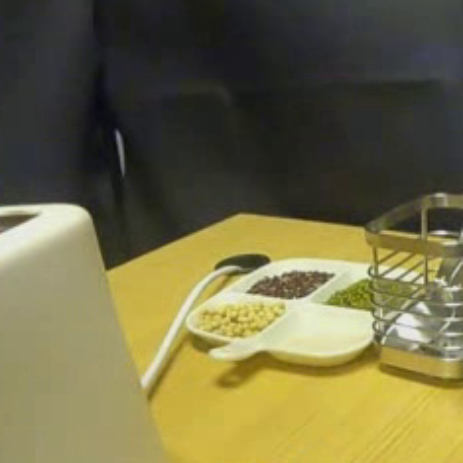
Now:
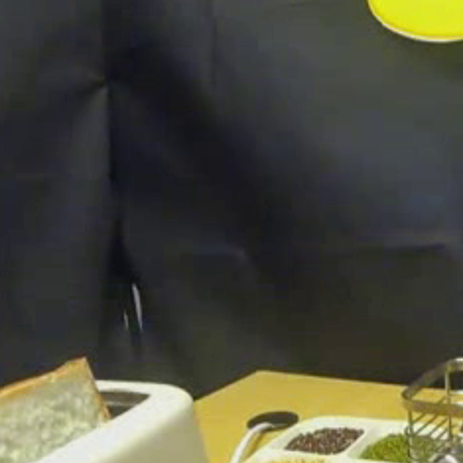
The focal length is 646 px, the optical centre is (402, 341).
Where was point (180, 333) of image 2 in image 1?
[161, 180]
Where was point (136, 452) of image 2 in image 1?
[0, 274]
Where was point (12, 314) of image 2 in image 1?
out of view
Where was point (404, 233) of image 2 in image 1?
[399, 75]
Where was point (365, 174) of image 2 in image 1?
[359, 13]
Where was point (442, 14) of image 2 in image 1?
out of view
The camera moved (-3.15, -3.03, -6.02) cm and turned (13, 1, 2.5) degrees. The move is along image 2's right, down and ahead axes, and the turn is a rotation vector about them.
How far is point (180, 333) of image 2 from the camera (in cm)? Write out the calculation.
In image 1: (161, 180)
Lens distortion: too large to triangulate
Depth ~ 101.3 cm
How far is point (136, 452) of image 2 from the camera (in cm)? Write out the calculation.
In image 1: (0, 274)
Lens distortion: too large to triangulate
Depth ~ 25.2 cm
